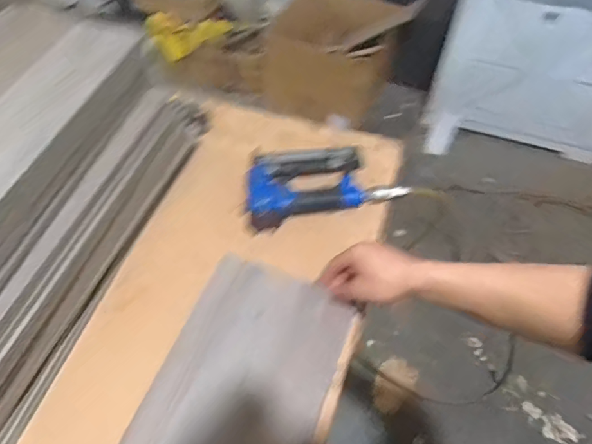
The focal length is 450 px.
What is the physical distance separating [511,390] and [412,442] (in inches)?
14.00

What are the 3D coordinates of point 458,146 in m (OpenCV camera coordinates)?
(0.763, -0.355, 2.110)

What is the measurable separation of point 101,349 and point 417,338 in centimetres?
115.5

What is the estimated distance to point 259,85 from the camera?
6.608 ft

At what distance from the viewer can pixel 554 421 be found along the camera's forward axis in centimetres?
132.0

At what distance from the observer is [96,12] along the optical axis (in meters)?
2.22

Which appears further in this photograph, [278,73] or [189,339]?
[278,73]

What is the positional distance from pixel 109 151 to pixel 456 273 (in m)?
0.44

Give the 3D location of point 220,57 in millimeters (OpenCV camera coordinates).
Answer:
(-337, -736, 2033)

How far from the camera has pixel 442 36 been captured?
1.99 m

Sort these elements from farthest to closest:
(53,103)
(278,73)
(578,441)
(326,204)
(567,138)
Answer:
(567,138) → (278,73) → (578,441) → (326,204) → (53,103)

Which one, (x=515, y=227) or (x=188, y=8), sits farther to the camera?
(x=188, y=8)

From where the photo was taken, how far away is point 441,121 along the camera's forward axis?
6.709 ft

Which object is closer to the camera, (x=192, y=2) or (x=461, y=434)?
(x=461, y=434)

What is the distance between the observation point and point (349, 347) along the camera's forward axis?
56.5 centimetres

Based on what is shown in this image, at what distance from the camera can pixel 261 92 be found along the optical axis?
80.54 inches

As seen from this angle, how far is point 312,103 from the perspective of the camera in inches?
79.53

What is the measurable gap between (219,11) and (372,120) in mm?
853

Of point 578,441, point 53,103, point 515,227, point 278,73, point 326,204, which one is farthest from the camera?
point 278,73

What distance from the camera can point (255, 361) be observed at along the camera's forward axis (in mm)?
542

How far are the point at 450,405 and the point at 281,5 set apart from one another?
75.85 inches

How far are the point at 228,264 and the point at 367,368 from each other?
1015 mm

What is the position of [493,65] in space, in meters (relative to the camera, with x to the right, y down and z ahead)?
(0.872, -0.687, 1.979)
